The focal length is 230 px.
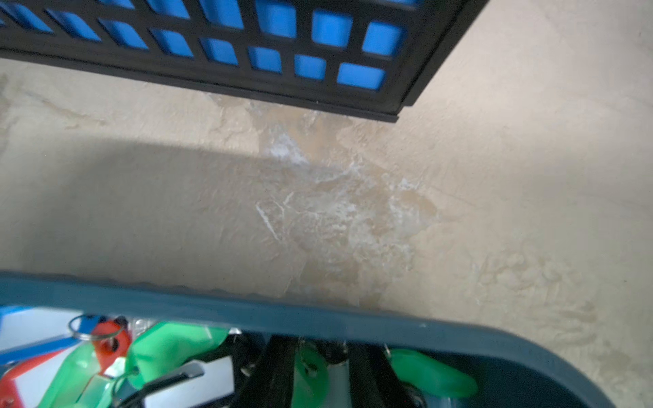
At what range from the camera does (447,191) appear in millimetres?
133

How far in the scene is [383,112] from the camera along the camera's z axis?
131 mm

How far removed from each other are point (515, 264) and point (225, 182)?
167mm

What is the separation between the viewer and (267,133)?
5.12 inches

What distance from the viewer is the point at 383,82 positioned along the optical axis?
111mm

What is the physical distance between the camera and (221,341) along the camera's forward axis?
0.101 m

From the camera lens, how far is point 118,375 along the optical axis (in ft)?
0.321

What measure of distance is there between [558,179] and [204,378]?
0.216 meters

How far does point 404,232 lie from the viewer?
0.415 feet

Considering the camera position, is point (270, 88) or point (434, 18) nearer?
point (434, 18)

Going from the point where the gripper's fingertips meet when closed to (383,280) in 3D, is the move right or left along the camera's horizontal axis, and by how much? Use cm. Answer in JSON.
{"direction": "right", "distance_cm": 3.2}

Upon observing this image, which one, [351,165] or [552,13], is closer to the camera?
[351,165]

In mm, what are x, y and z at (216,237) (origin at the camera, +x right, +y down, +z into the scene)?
(-54, 17, 117)

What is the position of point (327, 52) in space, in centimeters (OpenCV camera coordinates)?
(0.2, -6.0, 9.8)

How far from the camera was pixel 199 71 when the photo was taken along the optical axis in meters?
0.118

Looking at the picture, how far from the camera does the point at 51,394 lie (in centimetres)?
9.2

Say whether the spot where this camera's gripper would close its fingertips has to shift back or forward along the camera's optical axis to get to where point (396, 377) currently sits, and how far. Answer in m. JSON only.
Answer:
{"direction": "back", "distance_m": 0.031}

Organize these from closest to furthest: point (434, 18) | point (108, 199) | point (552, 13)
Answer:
point (434, 18), point (108, 199), point (552, 13)

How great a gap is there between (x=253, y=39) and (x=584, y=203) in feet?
0.669

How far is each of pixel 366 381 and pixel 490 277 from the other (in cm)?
10.1

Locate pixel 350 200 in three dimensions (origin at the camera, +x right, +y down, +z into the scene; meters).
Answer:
(0.015, -0.001, 0.127)

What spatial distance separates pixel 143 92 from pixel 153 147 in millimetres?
32

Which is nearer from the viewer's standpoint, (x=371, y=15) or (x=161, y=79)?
(x=371, y=15)

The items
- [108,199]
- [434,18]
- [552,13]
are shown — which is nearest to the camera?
[434,18]

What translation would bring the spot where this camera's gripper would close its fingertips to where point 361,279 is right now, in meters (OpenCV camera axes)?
(0.020, -0.013, 0.024)

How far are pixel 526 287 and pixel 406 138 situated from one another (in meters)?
0.102

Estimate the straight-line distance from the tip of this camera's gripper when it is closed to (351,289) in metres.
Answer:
0.029
